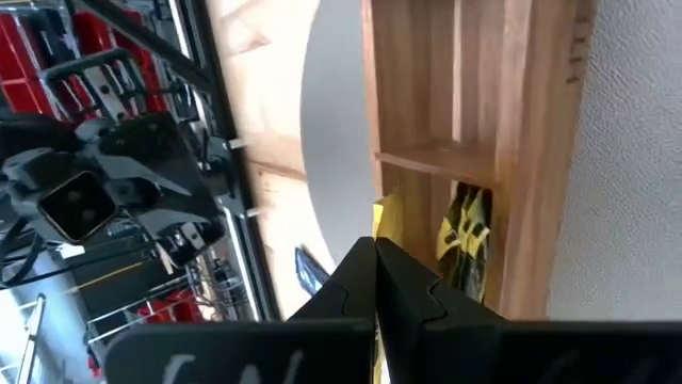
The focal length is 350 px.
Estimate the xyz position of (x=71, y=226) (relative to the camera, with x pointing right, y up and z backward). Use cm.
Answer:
(-19.9, -2.3, -24.9)

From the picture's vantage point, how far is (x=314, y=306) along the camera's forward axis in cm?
6.4

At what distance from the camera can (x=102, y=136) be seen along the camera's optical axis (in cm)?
24.2

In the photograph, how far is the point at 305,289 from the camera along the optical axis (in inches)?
18.11

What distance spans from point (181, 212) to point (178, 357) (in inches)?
9.36

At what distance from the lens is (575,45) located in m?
0.125

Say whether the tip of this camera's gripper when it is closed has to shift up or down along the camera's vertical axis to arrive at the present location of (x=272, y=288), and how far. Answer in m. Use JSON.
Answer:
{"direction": "down", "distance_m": 0.141}

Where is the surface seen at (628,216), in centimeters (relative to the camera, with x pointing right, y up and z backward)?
(11.5, -0.8, -13.8)

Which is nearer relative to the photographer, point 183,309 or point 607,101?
point 607,101

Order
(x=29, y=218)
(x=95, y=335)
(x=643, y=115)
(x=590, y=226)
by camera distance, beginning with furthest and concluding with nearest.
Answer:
(x=95, y=335) > (x=29, y=218) > (x=590, y=226) > (x=643, y=115)

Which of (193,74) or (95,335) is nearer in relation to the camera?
(193,74)

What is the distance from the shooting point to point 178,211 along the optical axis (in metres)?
0.252

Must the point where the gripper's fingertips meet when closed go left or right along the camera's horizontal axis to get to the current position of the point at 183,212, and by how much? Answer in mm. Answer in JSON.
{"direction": "left", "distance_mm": 126}

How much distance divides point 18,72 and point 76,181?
4014mm

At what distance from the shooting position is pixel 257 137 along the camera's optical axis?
438 millimetres

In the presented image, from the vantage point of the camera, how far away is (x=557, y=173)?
14.6cm

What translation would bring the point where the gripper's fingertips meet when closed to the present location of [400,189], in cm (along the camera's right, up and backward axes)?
(2.1, 2.2, -8.3)

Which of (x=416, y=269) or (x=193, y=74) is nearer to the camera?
(x=416, y=269)

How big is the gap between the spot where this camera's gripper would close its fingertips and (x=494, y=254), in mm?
59

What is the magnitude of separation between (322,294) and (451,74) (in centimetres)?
14.9

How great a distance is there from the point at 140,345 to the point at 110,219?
287mm

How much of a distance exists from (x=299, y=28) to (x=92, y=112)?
17.1 centimetres

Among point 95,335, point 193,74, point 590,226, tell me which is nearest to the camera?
point 590,226

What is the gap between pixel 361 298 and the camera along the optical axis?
67 millimetres

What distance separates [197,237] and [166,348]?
31.3 centimetres

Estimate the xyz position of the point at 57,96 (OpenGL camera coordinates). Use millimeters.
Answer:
(-194, 67, -231)

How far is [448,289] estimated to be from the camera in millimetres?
70
